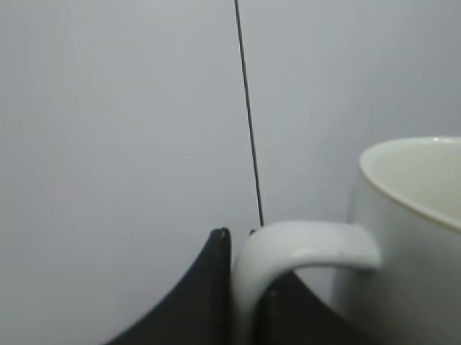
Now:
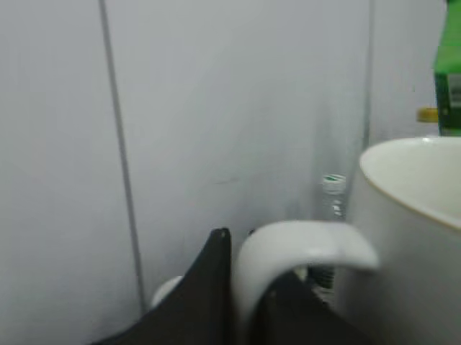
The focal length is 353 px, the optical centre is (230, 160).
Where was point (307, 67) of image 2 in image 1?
[451, 102]
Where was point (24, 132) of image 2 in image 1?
[174, 174]
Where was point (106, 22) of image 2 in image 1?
[246, 73]
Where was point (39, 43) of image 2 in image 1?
[190, 96]
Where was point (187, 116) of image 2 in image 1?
[318, 158]
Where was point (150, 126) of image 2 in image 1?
[281, 168]
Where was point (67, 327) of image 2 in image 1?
out of view
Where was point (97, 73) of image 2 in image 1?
[236, 119]
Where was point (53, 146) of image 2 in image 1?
[196, 187]
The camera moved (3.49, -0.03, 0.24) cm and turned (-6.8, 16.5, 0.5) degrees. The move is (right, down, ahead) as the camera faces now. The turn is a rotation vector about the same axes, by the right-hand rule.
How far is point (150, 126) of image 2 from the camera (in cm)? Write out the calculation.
In image 1: (281, 168)
Lens distortion: small
Corrected for the turn = (281, 168) rotated by (6.8, -16.5, -0.5) degrees = (178, 126)
Disparity in x = 178 - 150 = 28 px
Pixels from centre = 178 - 230 = -52 px
Depth = (focal length × move right - pixels from centre × move ahead) / disparity = (353 × 3.49 - (-52) × 0.24) / 28 = (1231.97 - (-12.48)) / 28 = 1244.45 / 28 = 44.4 cm
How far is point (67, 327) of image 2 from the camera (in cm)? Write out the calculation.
In image 1: out of view, so can't triangulate
Depth ≈ 44.6 cm
